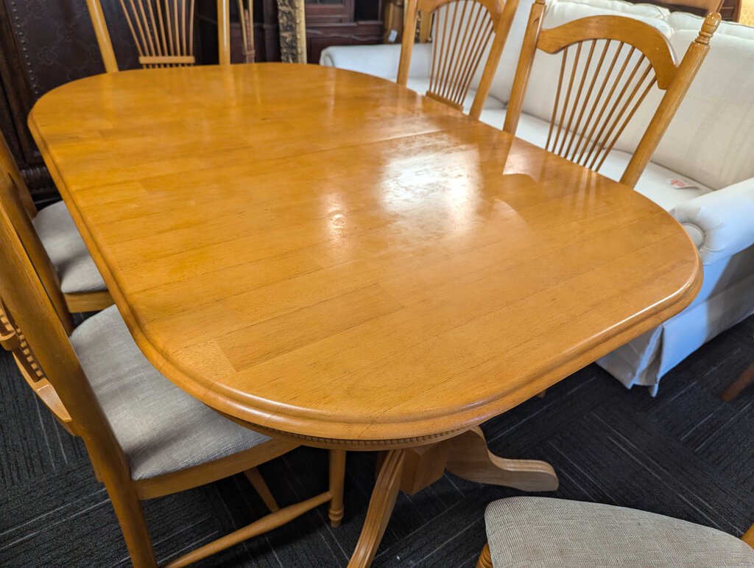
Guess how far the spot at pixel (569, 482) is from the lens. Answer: 168.0 centimeters
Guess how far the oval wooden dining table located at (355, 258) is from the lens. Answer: 117.6 centimeters
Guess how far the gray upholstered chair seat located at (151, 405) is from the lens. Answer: 119.1 centimeters
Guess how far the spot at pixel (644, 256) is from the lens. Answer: 124.6 centimeters
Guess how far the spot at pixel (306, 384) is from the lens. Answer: 95.5 centimeters
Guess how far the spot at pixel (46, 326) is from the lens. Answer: 92.9 centimeters
